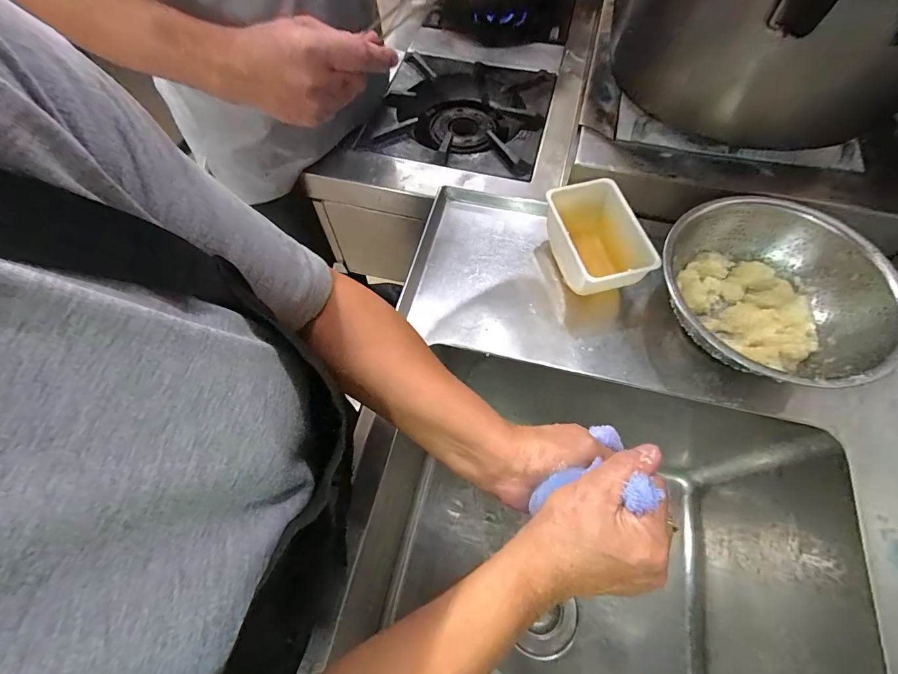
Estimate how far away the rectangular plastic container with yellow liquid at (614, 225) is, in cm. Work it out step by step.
Edge pixels: (584, 182), (614, 289)
Actual size ≈ 13.9 cm
Apparent size = √((614 − 584)² + (289 − 182)²) = 111 px
Focal length ≈ 400 px
Depth = focal length × actual size ÷ apparent size = 400 × 13.9 ÷ 111 = 50.1 cm
